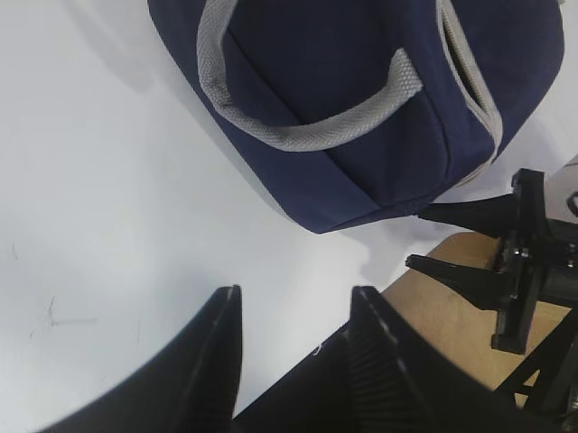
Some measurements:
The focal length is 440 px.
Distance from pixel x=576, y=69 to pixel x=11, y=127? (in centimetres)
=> Approximately 59.7 centimetres.
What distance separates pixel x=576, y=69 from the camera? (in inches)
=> Approximately 21.1 inches.
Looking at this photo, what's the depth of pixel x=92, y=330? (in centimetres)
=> Approximately 34.0 centimetres.
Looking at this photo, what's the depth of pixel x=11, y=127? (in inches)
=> Approximately 13.2 inches.
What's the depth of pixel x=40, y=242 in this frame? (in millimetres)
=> Approximately 334 millimetres.
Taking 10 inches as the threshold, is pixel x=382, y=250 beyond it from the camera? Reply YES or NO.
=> YES.
